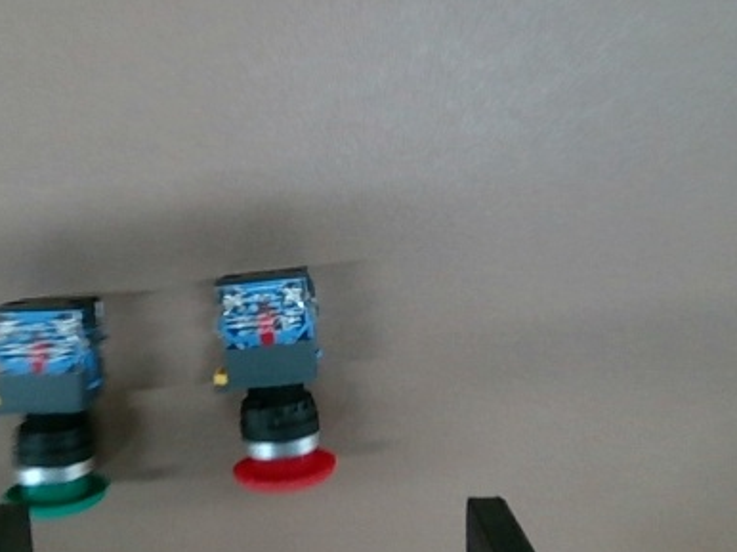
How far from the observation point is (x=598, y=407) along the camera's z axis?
302 millimetres

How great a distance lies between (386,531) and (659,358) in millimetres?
128

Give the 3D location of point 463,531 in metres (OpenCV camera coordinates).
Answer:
(0.037, 0.103, 0.308)

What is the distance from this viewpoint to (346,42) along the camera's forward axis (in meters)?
0.273

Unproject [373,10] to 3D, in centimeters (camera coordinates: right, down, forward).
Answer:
(0.2, -9.9, 27.2)

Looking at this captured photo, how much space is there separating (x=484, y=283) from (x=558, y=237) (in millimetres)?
33

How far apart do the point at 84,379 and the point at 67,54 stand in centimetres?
12.3

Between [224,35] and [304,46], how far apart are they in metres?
0.031

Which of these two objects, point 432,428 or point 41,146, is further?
point 432,428

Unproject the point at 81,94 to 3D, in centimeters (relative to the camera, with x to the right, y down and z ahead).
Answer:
(-11.0, -7.0, 27.1)

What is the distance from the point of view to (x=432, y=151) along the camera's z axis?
282 mm

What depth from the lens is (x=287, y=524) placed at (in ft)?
0.997

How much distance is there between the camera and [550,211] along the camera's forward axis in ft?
0.945

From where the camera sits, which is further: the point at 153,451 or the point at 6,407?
the point at 153,451

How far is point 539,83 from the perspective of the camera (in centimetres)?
28.0

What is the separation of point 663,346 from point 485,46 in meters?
0.135

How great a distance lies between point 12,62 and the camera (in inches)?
10.53

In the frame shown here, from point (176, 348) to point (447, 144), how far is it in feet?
0.434

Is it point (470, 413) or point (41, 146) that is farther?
point (470, 413)

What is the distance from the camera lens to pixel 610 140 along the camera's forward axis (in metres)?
0.285

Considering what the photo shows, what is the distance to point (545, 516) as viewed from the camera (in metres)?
0.308
